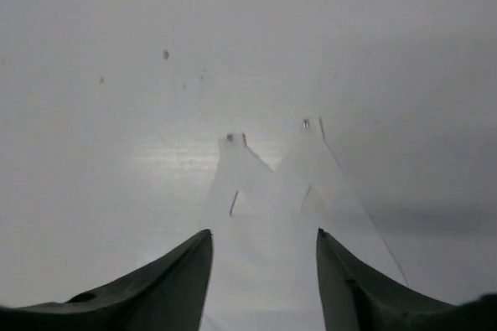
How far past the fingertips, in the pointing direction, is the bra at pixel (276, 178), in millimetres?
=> 72
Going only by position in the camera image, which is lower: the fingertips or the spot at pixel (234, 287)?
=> The spot at pixel (234, 287).
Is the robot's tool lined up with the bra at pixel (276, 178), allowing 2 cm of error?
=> No.
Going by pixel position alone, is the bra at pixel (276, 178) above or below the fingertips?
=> Above.
